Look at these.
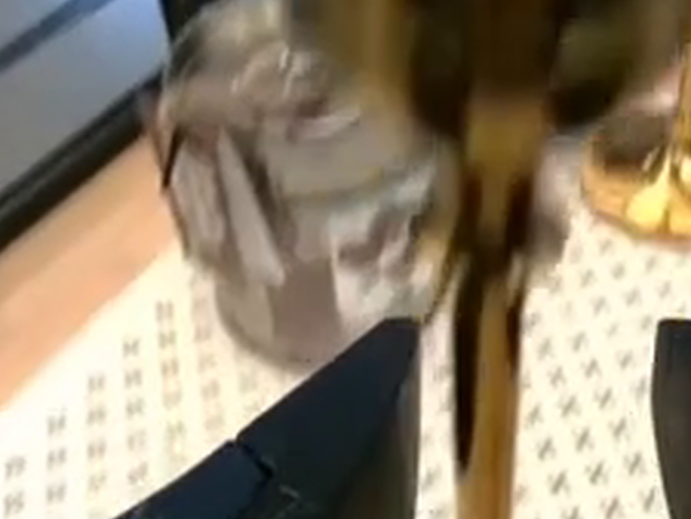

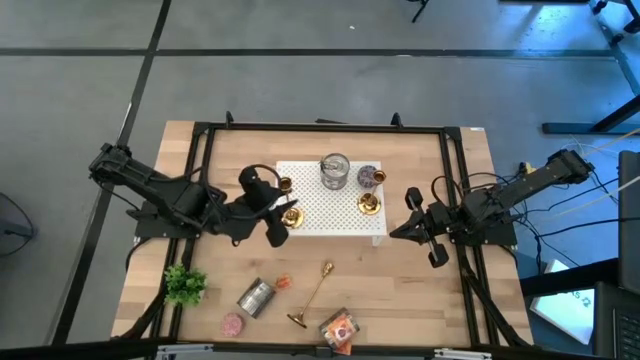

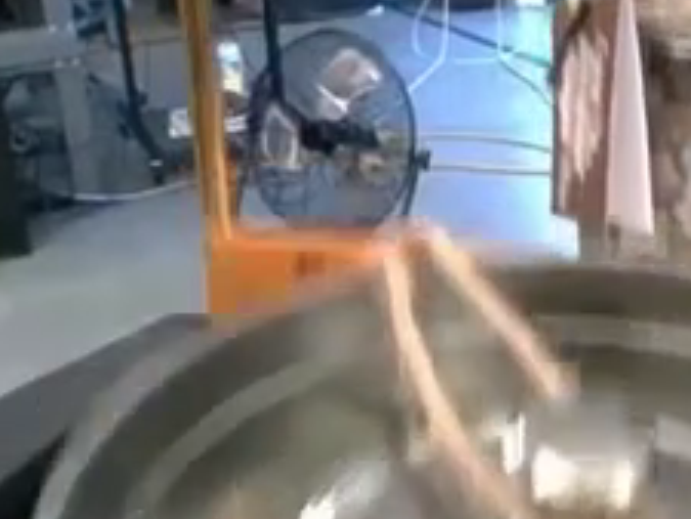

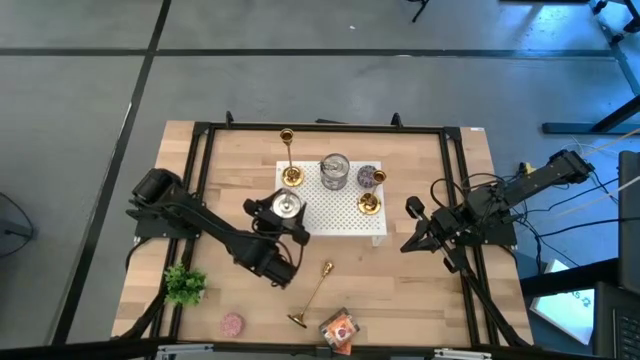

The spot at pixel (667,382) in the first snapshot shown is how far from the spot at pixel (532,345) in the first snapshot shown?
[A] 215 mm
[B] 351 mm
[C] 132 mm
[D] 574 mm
A
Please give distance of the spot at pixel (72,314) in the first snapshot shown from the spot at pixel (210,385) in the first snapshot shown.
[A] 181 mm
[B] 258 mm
B
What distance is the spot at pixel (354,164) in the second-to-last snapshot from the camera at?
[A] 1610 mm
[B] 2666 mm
B
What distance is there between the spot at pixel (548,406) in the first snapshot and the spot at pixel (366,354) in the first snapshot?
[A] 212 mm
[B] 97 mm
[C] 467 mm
A
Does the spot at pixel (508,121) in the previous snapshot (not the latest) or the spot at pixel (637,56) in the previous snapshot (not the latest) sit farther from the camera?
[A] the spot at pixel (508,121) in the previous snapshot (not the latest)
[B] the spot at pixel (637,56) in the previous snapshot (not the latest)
A
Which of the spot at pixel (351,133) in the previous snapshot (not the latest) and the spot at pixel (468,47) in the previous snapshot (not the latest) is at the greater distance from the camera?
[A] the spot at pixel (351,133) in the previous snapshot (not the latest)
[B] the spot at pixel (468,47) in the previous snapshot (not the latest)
B
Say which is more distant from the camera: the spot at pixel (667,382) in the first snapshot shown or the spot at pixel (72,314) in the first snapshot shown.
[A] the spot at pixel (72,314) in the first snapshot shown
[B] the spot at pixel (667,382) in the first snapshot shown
A
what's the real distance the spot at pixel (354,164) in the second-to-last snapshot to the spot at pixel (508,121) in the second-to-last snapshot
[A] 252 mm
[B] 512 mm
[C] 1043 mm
C
